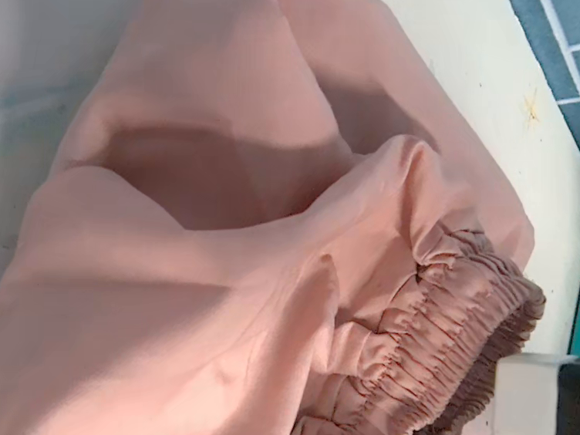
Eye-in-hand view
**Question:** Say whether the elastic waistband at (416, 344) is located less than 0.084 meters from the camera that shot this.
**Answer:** no

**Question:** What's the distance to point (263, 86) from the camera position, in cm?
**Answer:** Its depth is about 18.1 centimeters.

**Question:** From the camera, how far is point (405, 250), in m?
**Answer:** Somewhere near 0.211 meters.

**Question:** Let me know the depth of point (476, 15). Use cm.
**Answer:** Somewhere near 37.3 centimeters.

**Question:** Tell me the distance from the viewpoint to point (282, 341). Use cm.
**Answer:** It's roughly 17.3 centimeters from the lens.

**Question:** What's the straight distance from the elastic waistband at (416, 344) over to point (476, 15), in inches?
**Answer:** That's roughly 9.8 inches.

